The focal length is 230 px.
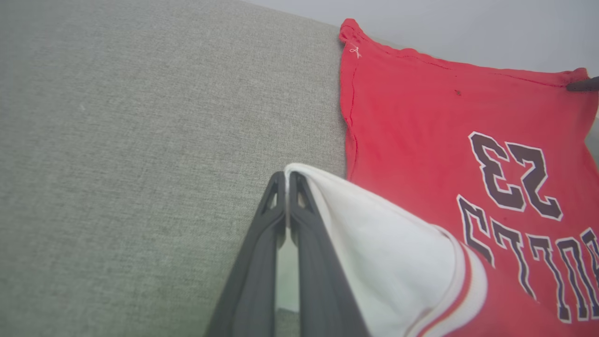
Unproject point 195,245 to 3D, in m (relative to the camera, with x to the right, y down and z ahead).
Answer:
(-0.056, 0.046, 0.123)

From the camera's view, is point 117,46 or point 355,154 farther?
point 117,46

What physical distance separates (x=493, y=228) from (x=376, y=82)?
169 millimetres

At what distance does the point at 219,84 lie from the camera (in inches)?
7.63

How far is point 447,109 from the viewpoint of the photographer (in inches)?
9.72

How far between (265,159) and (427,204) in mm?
124

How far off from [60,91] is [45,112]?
0.068 ft

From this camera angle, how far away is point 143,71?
0.607ft

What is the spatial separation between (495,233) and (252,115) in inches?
8.24

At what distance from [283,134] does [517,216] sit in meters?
0.21

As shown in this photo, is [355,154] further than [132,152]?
Yes

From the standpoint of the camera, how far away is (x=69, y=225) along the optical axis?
115mm

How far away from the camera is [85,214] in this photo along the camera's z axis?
12.0cm

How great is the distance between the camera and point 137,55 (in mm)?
195

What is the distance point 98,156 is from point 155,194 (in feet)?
0.15

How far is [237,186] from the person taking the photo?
14.7cm

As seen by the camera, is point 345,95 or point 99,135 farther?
point 345,95

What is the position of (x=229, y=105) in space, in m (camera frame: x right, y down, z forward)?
(-0.055, -0.044, 0.183)

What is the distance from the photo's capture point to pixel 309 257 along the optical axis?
66 millimetres

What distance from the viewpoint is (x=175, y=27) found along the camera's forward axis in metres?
0.23

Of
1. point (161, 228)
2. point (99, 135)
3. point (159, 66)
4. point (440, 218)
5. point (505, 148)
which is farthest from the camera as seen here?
point (505, 148)

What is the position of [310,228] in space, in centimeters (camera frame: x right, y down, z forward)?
(0.4, 2.2, 7.3)

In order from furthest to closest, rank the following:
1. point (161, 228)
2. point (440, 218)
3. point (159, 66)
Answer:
point (159, 66)
point (440, 218)
point (161, 228)
